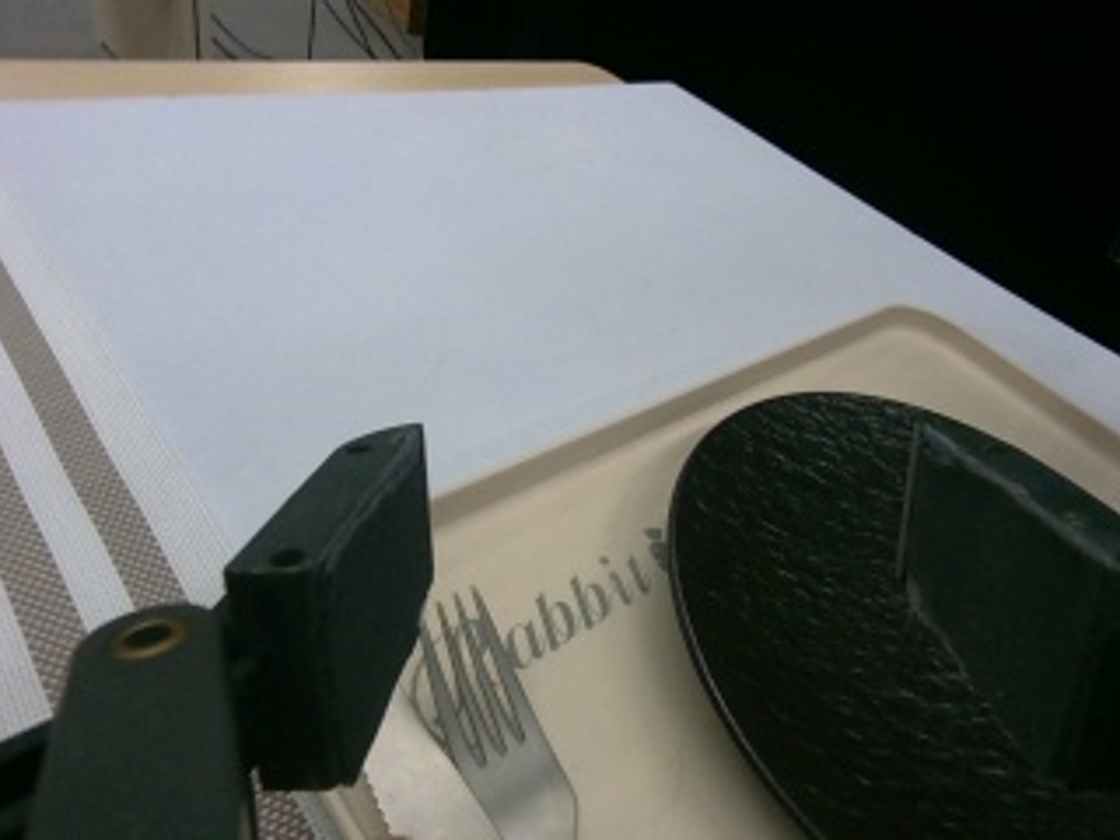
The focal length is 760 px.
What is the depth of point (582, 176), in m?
0.464
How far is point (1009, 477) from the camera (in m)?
0.083
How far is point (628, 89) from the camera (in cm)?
61.5
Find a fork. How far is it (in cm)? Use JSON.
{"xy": [498, 747], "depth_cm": 19.0}
